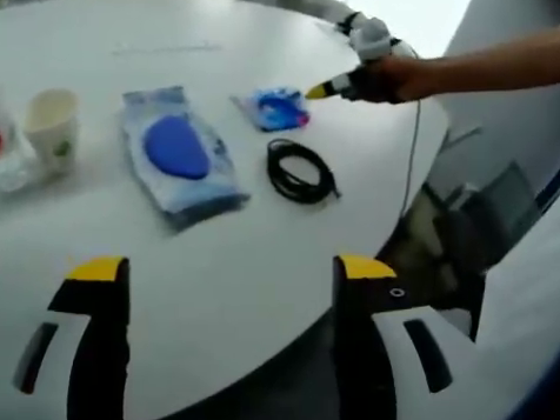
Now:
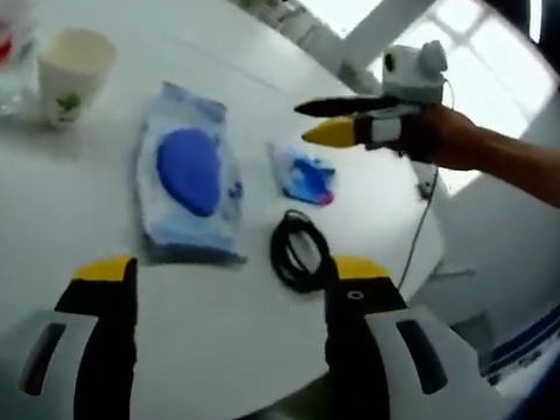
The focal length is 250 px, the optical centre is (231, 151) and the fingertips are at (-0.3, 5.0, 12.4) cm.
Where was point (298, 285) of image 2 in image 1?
[303, 198]
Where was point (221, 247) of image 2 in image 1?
[226, 194]
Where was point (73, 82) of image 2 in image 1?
[58, 133]
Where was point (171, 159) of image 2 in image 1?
[157, 149]
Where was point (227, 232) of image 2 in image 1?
[226, 181]
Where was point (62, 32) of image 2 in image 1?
[30, 103]
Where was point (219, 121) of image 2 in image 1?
[182, 101]
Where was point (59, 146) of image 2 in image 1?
[72, 184]
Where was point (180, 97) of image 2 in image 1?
[141, 98]
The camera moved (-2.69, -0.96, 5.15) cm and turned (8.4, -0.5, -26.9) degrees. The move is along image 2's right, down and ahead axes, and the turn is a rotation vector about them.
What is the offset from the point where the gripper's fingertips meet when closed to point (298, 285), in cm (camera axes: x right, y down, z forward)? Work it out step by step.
In image 1: (303, 198)
Lens distortion: too large to triangulate
Estimated depth ≈ 25.9 cm
Right of the camera ≈ 8.0 cm
Down from the camera ≈ 16.0 cm
From the fingertips = (right, down, depth) - fingertips = (8.0, 16.0, 25.9) - (-0.3, 5.0, 12.4) = (8.3, 11.0, 13.5) cm
Between the fingers? no
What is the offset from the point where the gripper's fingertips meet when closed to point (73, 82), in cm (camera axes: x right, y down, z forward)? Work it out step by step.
In image 1: (58, 133)
Lens distortion: too large to triangulate
Estimated depth ≈ 16.1 cm
Right of the camera ≈ -12.3 cm
Down from the camera ≈ -5.3 cm
From the fingertips = (right, down, depth) - fingertips = (-12.3, -5.3, 16.1) - (-0.3, 5.0, 12.4) = (-12.0, -10.3, 3.7) cm
Between the fingers? no
